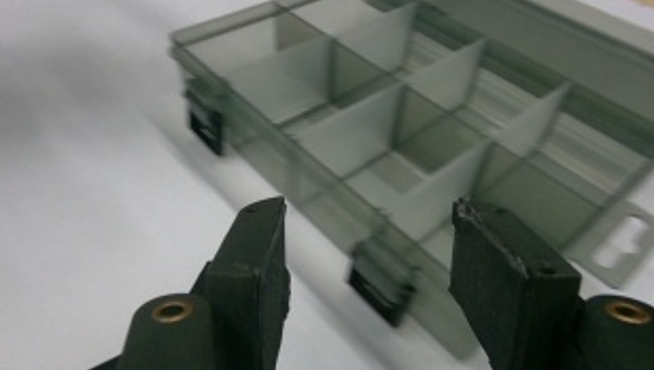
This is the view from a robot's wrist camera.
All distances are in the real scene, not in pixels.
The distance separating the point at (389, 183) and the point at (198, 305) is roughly 163 millimetres.
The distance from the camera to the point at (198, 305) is 69 millimetres.
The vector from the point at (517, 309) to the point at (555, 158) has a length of 192 millimetres.
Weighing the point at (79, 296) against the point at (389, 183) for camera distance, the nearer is the point at (79, 296).
